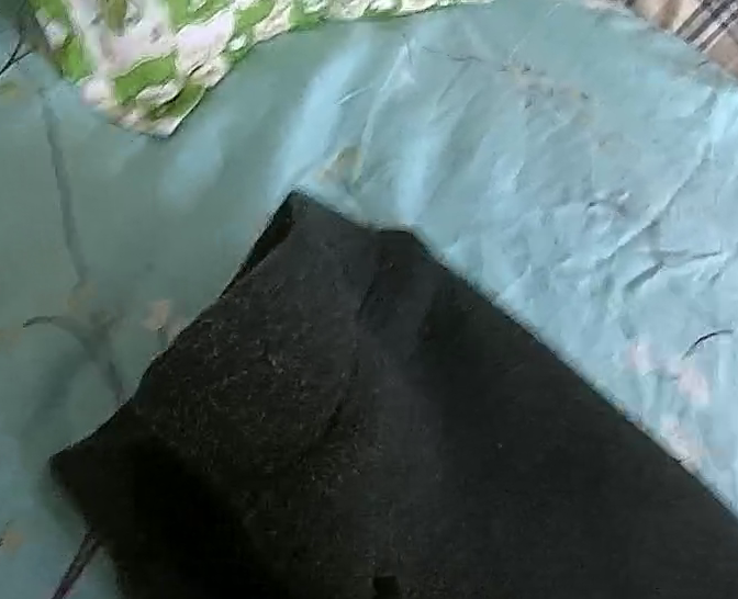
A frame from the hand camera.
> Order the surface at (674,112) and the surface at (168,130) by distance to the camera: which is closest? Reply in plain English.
In this photo, of the surface at (674,112) and the surface at (168,130), the one closer to the camera is the surface at (168,130).
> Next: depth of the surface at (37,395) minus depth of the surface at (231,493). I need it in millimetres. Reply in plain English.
The difference in camera distance, the surface at (37,395) minus the surface at (231,493), is 54 millimetres.
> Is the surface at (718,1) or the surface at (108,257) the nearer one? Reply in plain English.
Measured from the camera, the closer of the surface at (718,1) and the surface at (108,257) is the surface at (108,257).
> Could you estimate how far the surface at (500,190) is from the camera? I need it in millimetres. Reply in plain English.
The surface at (500,190) has a depth from the camera of 317 millimetres.
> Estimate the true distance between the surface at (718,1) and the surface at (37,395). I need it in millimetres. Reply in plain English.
The straight-line distance between the surface at (718,1) and the surface at (37,395) is 558 millimetres.
